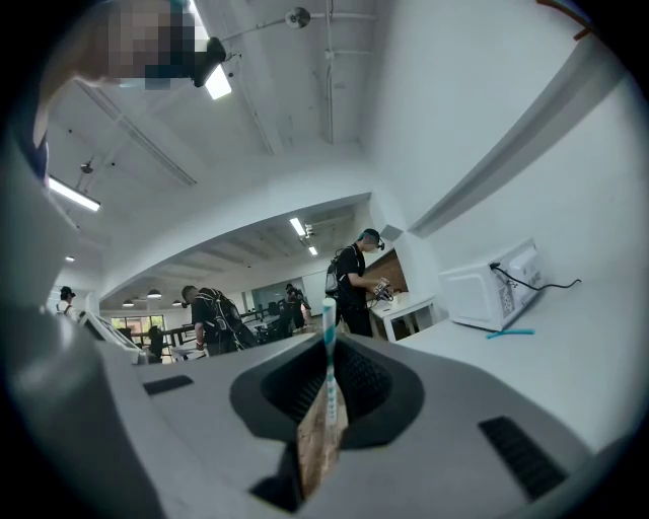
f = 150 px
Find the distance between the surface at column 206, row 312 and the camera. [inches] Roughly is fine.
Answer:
Around 53 in.
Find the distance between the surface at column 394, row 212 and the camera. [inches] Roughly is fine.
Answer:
Around 66 in.
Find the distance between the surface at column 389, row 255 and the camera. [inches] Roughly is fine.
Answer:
Around 107 in.
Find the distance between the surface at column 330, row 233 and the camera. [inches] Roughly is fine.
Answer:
Around 199 in.
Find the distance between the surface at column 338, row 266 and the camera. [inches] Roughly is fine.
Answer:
Around 61 in.
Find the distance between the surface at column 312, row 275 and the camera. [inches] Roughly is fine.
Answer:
Around 191 in.
